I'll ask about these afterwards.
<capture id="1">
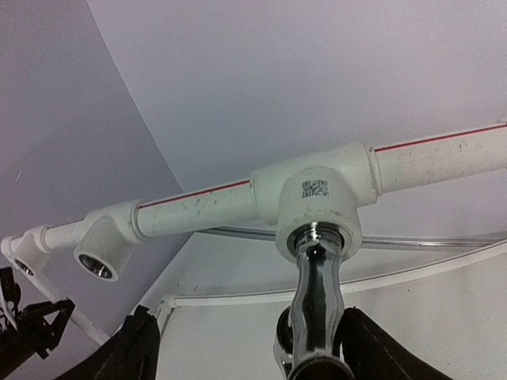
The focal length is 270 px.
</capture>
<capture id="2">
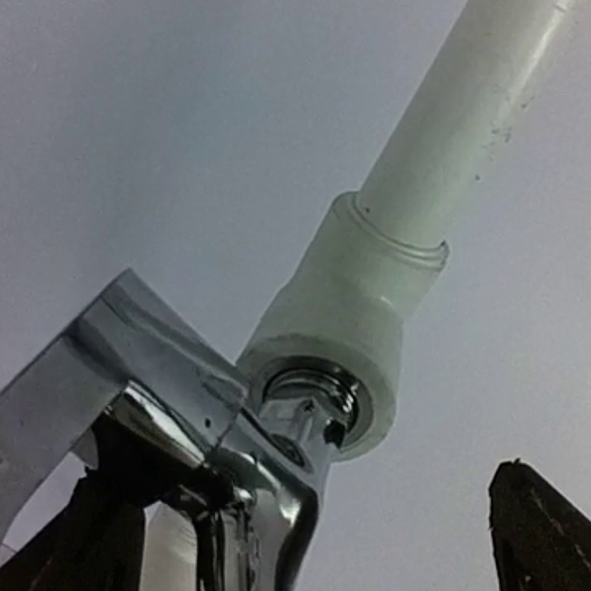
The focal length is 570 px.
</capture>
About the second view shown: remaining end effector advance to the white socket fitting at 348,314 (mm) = 47
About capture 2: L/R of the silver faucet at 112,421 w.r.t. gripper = left
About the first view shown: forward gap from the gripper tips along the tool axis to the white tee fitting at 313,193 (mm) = 43
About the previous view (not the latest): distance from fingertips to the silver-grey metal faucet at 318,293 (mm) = 28
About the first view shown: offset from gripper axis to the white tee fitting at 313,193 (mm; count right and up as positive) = 26, 34
